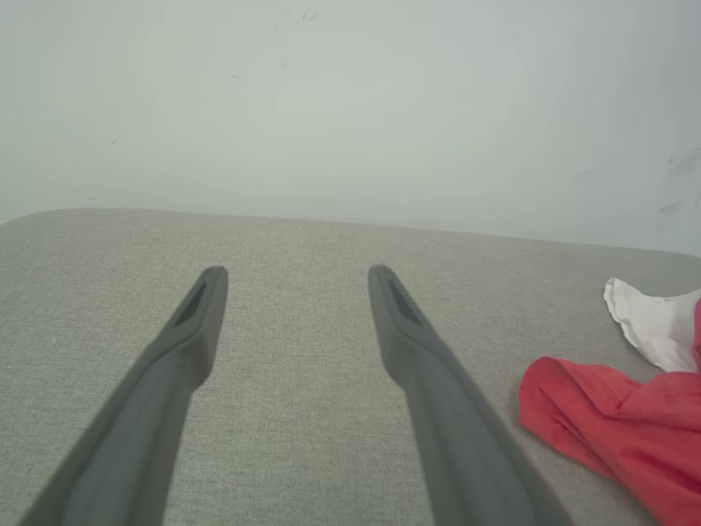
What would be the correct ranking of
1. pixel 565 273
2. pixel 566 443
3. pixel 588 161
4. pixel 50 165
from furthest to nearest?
1. pixel 588 161
2. pixel 50 165
3. pixel 565 273
4. pixel 566 443

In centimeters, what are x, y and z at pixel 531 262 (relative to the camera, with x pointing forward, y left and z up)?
(46.7, -22.1, 0.1)

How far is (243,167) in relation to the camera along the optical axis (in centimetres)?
59.5

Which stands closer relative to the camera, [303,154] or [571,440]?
[571,440]

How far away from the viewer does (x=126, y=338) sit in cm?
25.8

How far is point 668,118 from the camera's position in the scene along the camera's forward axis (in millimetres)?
648

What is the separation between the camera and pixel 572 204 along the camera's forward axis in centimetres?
71.5

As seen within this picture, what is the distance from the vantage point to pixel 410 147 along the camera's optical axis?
61.6 cm

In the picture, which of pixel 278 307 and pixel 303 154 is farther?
pixel 303 154

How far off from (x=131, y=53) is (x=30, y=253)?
339 millimetres

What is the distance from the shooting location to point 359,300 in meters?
0.340

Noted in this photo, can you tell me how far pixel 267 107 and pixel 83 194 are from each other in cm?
37.2

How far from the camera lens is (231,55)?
504mm

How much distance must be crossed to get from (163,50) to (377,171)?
387 mm

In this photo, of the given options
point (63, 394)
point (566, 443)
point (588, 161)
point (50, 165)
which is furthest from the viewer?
point (588, 161)

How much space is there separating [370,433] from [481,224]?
56.6 cm

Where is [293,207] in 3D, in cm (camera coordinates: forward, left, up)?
(64.6, 10.7, 10.2)

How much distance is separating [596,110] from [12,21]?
929 millimetres

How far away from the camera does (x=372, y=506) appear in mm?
202

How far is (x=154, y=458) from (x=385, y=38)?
599 mm

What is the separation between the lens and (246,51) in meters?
0.505

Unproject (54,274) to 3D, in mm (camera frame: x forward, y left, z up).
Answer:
(307, 283, -11)
